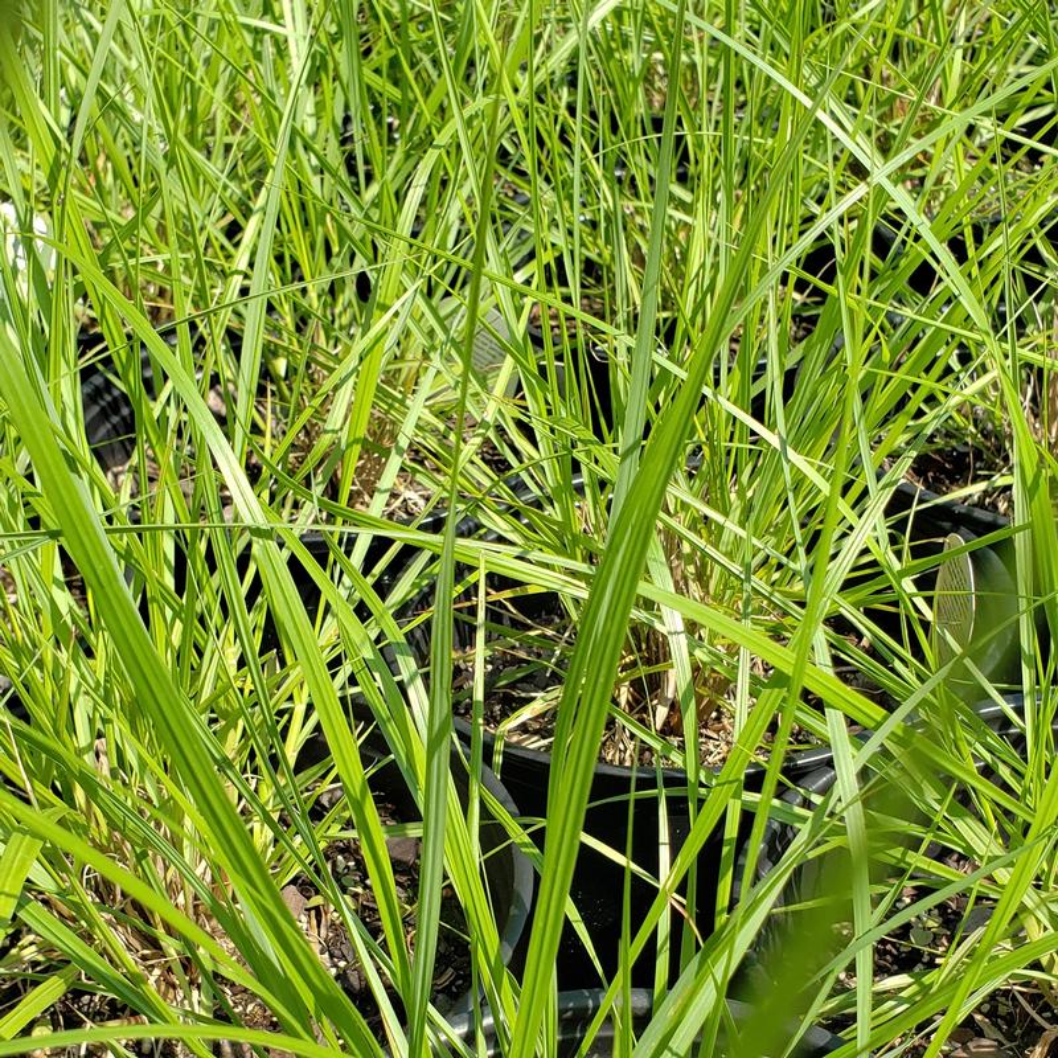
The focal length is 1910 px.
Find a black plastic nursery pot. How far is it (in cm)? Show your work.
Position in the image: (609, 827)
Endpoints: (414, 605), (704, 934)
Span in the image = √((704 - 414)² + (934 - 605)²) = 439 px
True span ≈ 16.5 cm
Distance from the camera = focal length · true span / span in the image = 1910 · 16.5 / 439 = 71.8 cm
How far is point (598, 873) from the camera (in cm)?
72.8
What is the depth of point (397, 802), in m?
0.724
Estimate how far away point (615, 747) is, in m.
0.726
